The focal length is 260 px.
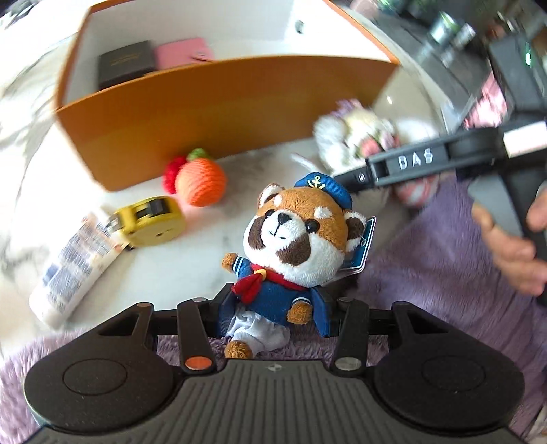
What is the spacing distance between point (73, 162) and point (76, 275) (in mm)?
127

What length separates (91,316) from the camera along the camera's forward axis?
0.159 m

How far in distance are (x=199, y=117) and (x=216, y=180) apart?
0.175 feet

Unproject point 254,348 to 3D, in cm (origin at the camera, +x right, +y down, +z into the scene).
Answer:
(-1.1, 6.5, 12.8)

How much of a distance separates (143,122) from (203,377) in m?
0.171

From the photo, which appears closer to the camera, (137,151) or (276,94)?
(137,151)

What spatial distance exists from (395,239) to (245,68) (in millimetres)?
203

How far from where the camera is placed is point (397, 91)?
0.352 meters

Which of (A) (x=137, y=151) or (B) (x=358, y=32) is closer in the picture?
(A) (x=137, y=151)

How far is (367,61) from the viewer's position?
0.208 m

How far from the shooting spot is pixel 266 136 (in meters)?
0.237

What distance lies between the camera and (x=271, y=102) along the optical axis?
205mm

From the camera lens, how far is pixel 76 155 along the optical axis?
0.200 m

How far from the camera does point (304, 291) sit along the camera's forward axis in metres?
0.135

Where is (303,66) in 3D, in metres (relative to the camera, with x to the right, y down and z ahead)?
(0.025, -0.137, 0.185)

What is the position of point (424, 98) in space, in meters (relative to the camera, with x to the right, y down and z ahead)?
(0.284, -0.245, 0.374)

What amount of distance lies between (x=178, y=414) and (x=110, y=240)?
0.175 meters

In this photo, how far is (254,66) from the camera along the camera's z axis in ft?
0.535

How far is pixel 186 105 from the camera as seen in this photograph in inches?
6.44

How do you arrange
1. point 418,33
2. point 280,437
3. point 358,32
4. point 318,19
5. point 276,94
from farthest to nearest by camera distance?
point 418,33, point 318,19, point 358,32, point 276,94, point 280,437

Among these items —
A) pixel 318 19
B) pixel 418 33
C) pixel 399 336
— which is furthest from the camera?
pixel 418 33

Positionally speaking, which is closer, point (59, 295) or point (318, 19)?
point (59, 295)

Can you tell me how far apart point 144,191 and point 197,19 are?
27.8 cm
